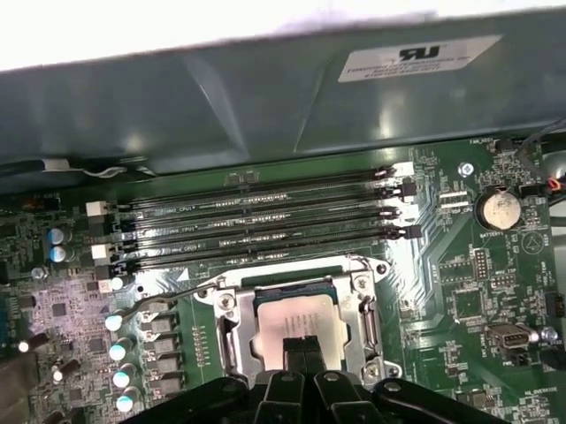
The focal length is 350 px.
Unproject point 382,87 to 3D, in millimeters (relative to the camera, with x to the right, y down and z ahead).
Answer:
(26, -33, 90)

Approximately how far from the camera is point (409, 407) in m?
0.096

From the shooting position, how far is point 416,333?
7.34 inches

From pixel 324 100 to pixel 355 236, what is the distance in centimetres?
10.1

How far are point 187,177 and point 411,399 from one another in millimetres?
138

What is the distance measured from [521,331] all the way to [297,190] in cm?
13.4

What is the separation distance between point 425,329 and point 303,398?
0.114 meters

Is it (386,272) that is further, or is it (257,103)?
(386,272)

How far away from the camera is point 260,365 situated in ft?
0.576

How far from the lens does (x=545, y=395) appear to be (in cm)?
19.0

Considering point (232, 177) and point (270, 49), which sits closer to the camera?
point (270, 49)

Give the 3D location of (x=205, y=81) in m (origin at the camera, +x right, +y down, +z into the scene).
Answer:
(-0.016, -0.029, 0.075)

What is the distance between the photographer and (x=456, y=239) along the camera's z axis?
18.7 centimetres

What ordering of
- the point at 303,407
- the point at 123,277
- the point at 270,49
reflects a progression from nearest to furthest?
the point at 270,49, the point at 303,407, the point at 123,277

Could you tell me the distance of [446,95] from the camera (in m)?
0.105

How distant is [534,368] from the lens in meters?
0.189

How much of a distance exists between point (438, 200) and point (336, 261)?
0.063 metres

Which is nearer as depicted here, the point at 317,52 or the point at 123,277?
the point at 317,52

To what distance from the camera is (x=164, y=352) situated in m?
0.176

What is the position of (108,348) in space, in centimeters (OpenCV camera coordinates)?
(-9.0, 6.9, 18.1)

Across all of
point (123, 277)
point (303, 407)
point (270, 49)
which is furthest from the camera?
point (123, 277)

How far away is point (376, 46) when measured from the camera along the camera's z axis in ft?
0.215

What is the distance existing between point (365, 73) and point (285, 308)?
0.413ft
